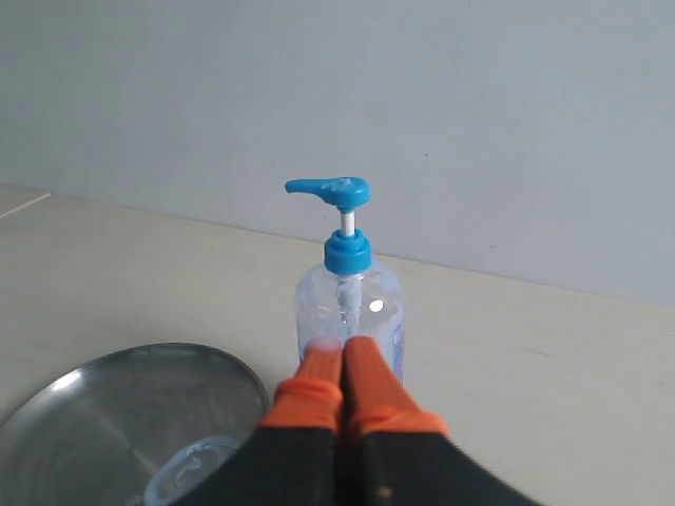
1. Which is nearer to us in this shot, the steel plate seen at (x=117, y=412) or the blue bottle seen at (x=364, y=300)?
The blue bottle.
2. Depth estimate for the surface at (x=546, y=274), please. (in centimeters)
About 63.8 centimeters.
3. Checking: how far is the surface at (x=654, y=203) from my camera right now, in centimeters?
About 54.5 centimeters.
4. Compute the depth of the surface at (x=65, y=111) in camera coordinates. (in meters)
About 0.862 meters.
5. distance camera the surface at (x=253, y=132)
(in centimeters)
About 71.9 centimeters.
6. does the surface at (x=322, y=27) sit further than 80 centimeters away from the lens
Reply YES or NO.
NO.
